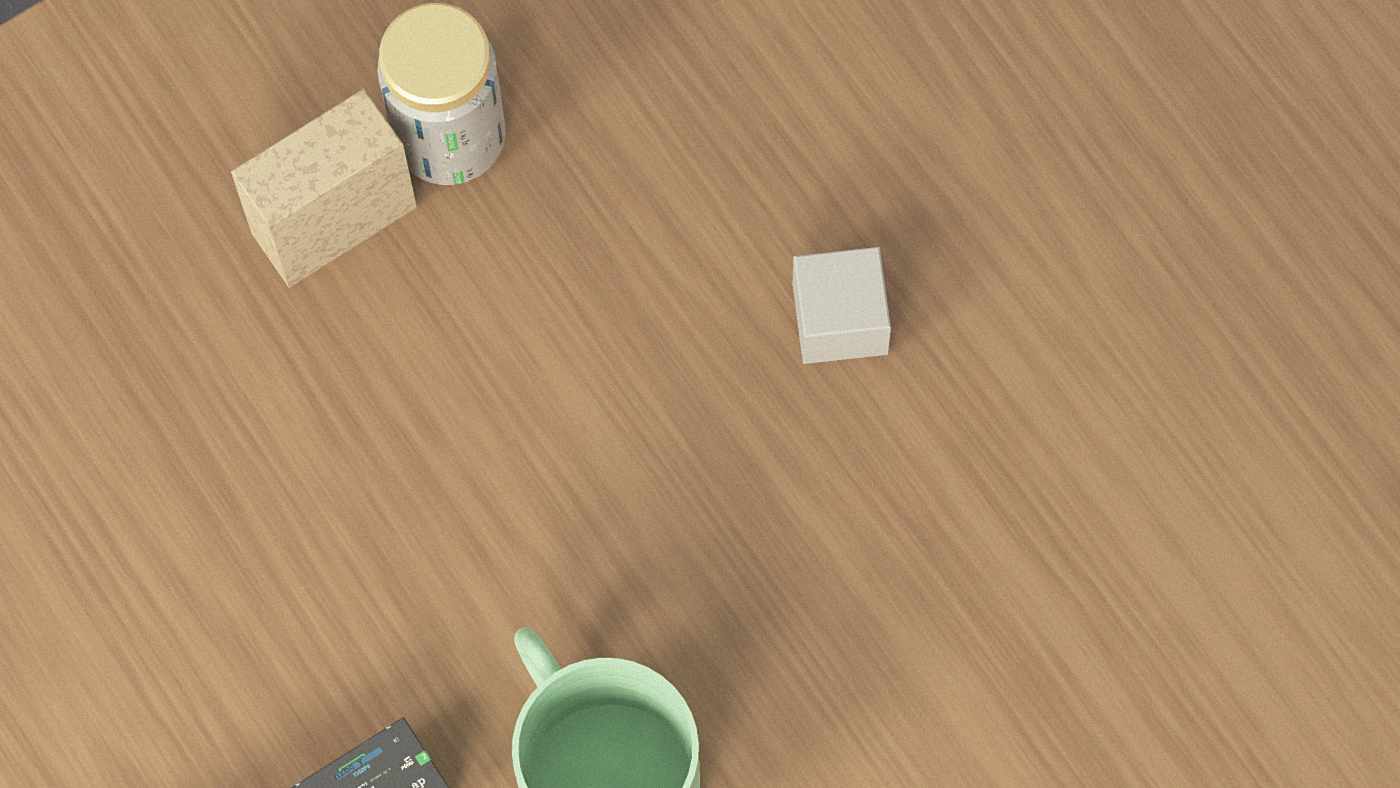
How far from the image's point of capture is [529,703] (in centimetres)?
189.7

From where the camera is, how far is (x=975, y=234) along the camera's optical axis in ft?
6.771

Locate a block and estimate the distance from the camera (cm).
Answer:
(841,305), 200.5 cm

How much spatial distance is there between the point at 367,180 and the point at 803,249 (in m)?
0.235

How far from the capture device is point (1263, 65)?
209.2 cm

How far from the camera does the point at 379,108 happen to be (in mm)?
2089

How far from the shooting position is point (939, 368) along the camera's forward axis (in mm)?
2041

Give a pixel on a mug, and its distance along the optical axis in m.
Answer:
[601,725], 1.979 m

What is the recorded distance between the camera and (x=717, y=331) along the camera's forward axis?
2.048m

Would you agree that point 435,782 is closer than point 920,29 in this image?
Yes

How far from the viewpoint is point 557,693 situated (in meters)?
1.927

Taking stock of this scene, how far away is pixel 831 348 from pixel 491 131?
20.9cm

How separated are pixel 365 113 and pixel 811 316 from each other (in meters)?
0.249

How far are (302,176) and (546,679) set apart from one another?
11.36 inches

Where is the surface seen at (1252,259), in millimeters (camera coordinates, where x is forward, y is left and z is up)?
(2058, -289, 70)

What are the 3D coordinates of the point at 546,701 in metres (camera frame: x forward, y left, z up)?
(1.923, 0.075, -0.151)

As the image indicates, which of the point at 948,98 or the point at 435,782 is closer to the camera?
the point at 435,782

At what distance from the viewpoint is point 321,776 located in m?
1.939

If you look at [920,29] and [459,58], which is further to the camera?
[920,29]
